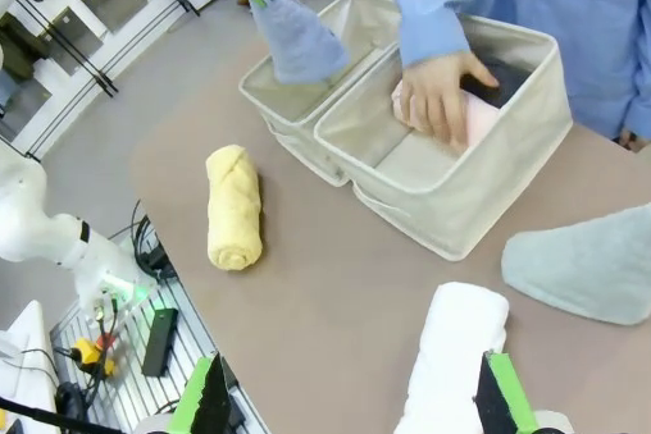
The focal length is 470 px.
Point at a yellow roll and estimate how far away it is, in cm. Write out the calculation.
Location: (235, 209)
Edge pixels: (207, 208), (261, 207)
Size in the image = sqrt((261 - 207)**2 + (208 - 207)**2) = 54 px
Real size ~ 8.6 cm
Distance = focal length * real size / size in the image = 470 * 8.6 / 54 = 74.9 cm
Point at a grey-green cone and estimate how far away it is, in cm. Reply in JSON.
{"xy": [600, 264], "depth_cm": 37.8}
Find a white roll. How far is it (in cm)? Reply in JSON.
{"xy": [450, 385], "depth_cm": 43.4}
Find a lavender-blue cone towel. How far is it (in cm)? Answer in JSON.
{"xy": [296, 39], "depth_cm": 57.8}
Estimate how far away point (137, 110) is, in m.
3.337
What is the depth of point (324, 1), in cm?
281.7
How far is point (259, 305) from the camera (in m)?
0.678
